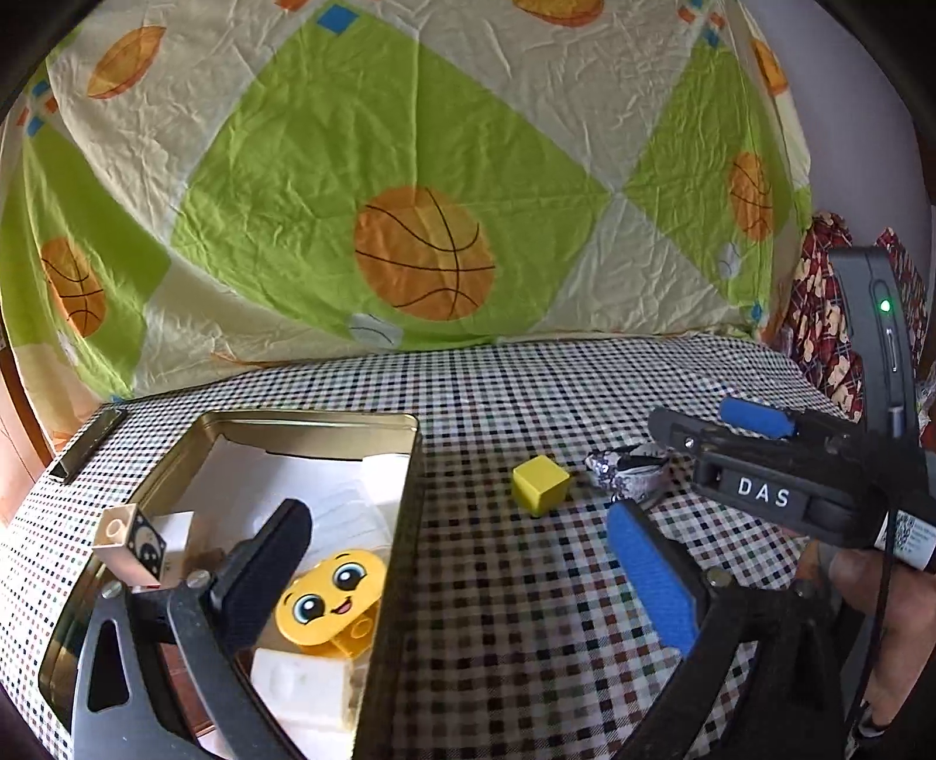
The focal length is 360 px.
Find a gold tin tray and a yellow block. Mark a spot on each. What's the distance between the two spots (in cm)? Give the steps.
Gold tin tray: pixel (278, 431), depth: about 26.4 cm
Yellow block: pixel (541, 484), depth: about 22.2 cm
Gap across the image: about 20.2 cm
Depth gap = 26.4 - 22.2 = 4.2 cm
Straight-line distance = sqrt(gap across the image^2 + depth gap^2) = sqrt(20.2^2 + 4.2^2) = 20.6 cm
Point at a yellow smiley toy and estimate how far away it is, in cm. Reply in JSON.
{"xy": [326, 610], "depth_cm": 13.3}
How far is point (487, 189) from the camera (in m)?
0.34
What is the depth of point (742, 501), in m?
0.10
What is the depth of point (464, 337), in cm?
44.0
